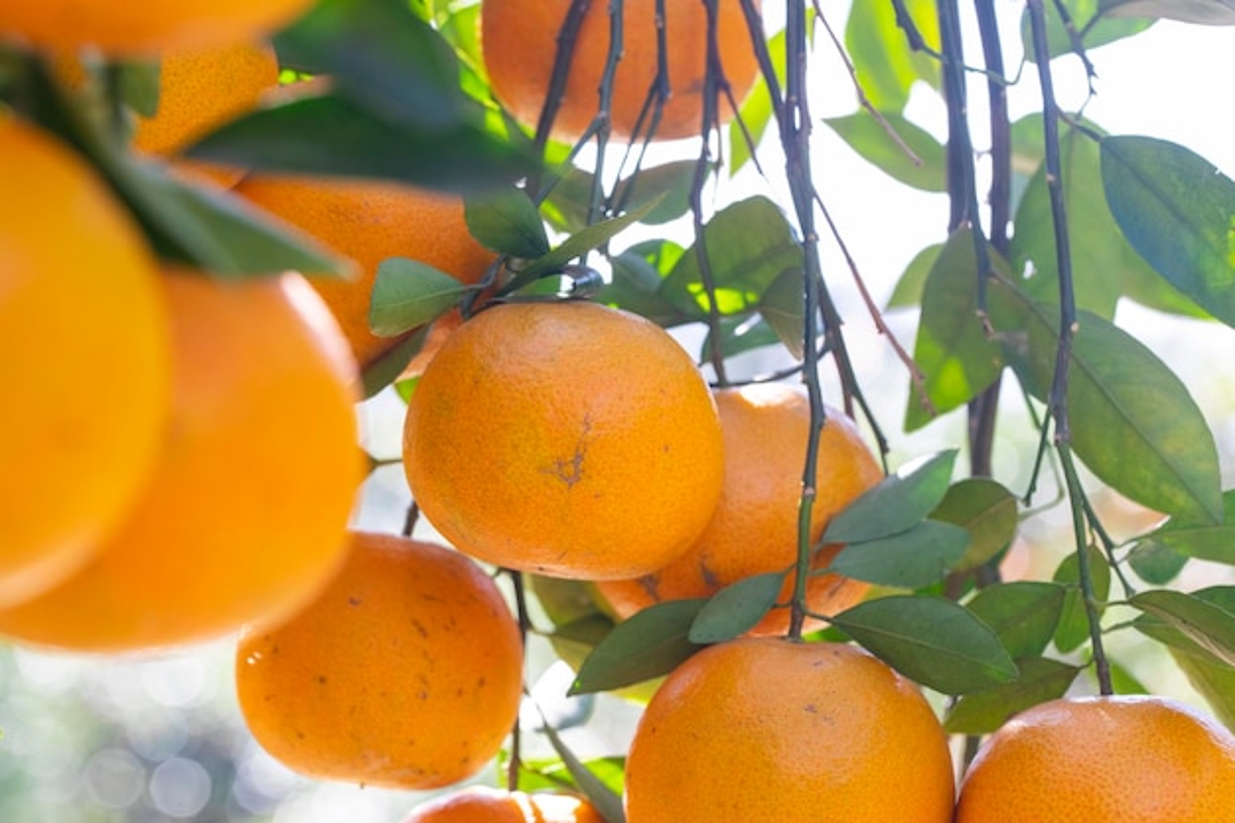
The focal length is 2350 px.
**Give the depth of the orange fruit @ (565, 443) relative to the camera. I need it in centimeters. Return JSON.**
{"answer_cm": 60.5}

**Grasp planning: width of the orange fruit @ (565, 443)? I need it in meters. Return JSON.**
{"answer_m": 0.071}

